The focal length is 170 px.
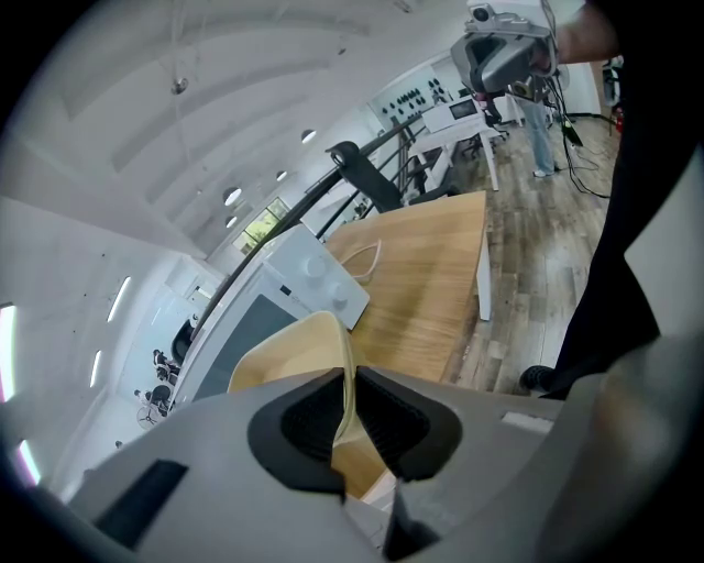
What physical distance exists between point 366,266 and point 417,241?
0.573 ft

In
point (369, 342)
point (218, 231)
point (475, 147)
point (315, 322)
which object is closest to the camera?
point (315, 322)

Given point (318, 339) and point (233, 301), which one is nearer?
point (318, 339)

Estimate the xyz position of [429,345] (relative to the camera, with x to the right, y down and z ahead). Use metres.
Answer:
(0.134, 0.110, 0.260)

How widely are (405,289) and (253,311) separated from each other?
318 mm

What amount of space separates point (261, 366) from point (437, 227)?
51.3cm

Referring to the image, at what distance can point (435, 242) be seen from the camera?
1.331ft

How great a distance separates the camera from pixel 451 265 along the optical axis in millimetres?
332

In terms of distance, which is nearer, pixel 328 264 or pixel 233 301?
pixel 233 301

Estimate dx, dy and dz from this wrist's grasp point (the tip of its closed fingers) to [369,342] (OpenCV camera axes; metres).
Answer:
(0.029, 0.076, 0.230)

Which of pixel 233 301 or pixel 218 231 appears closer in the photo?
pixel 233 301

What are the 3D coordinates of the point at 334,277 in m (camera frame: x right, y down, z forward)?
(-0.033, -0.009, 0.330)

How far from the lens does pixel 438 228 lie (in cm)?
43.1

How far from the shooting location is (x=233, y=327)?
245 mm

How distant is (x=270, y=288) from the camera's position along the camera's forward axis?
28.3cm

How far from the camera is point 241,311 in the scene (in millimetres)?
254

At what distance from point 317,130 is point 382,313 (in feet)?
21.493

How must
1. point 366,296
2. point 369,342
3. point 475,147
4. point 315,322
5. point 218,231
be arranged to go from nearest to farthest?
point 315,322, point 369,342, point 366,296, point 475,147, point 218,231

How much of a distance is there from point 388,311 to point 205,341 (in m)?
0.358

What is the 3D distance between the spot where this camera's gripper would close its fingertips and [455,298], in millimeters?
257

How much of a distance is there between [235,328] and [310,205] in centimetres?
93.1

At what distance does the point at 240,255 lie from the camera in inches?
211.40

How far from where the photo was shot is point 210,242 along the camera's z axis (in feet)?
15.062

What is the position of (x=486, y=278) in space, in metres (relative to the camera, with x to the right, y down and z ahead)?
(0.627, -0.015, 0.647)

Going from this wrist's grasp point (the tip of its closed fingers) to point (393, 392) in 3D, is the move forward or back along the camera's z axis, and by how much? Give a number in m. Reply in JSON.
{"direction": "back", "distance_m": 0.039}

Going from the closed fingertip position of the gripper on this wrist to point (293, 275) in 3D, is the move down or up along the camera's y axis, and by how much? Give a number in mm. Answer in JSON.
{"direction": "up", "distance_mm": 65}

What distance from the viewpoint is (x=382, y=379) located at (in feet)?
0.280
